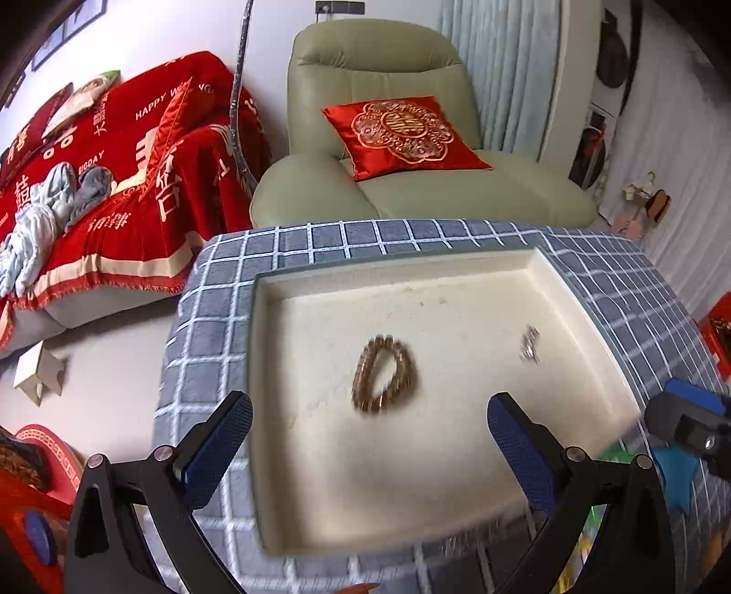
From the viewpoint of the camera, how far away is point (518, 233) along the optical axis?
0.336m

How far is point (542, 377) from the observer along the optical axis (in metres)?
0.196

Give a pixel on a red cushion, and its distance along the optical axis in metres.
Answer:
[402,133], 0.683 metres

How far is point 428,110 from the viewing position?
2.432 feet

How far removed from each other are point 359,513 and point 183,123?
95.1 cm

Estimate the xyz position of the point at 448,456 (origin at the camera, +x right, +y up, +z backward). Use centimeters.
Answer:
(5.1, -9.2, -16.0)

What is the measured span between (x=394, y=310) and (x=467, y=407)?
4.01 inches

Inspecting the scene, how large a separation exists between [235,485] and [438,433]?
0.140 m

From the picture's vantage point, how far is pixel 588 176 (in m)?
1.070

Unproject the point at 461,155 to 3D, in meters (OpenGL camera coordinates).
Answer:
(0.274, 0.465, -0.708)

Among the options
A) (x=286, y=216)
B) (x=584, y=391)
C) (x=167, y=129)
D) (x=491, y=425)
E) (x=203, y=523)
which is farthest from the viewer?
(x=167, y=129)

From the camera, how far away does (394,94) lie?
806mm

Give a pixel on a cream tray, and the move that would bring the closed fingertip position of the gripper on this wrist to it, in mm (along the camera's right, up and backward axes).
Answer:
(293, 293), offset (-67, 52, -112)

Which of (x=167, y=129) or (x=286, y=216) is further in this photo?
(x=167, y=129)

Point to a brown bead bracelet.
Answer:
[385, 373]

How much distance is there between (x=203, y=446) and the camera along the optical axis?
69mm

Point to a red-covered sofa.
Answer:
(119, 175)

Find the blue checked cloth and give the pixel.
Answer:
(206,329)

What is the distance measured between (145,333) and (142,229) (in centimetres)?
49.1

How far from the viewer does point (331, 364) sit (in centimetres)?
20.3

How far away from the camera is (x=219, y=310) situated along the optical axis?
23.3cm

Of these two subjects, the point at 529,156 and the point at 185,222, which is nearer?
the point at 185,222
